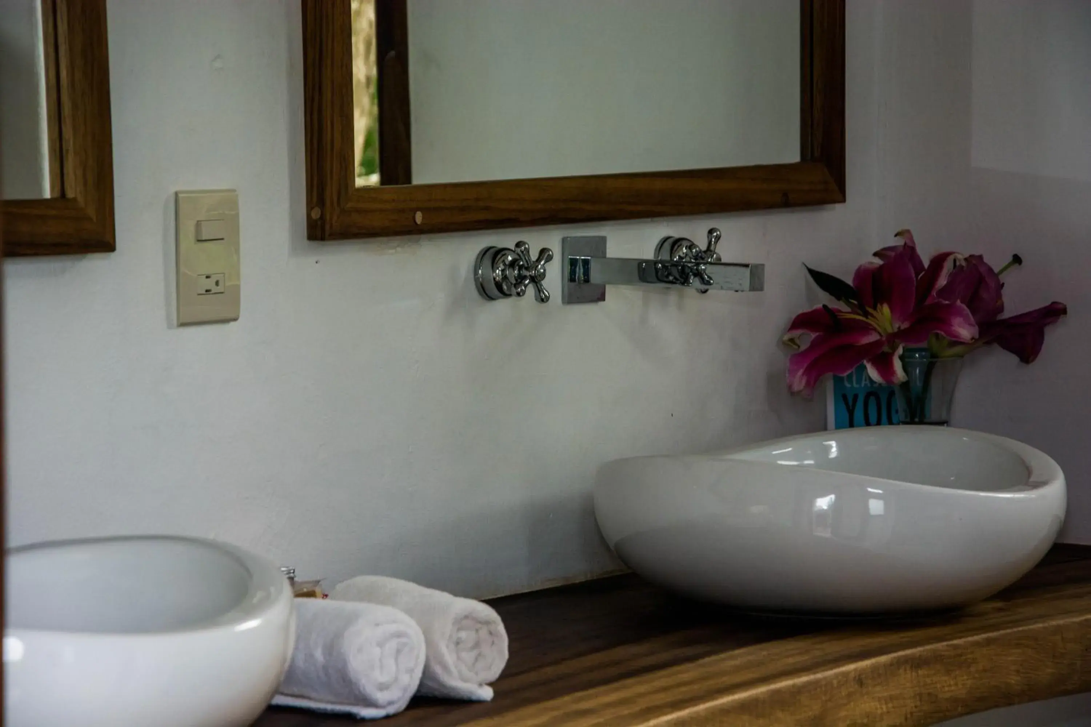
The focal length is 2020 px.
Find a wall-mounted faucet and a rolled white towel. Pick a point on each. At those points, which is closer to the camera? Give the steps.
Wall-mounted faucet: pixel (655, 270), depth ≈ 202.0 cm
Rolled white towel: pixel (445, 634), depth ≈ 165.8 cm
Compare the depths: 165.8 < 202.0
Answer: rolled white towel
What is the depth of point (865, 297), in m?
2.197
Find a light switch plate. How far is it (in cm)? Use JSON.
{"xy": [207, 256], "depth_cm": 178.3}
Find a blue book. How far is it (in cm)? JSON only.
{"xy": [859, 401], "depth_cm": 228.2}
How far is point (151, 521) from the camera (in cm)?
177.6
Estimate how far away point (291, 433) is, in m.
1.857
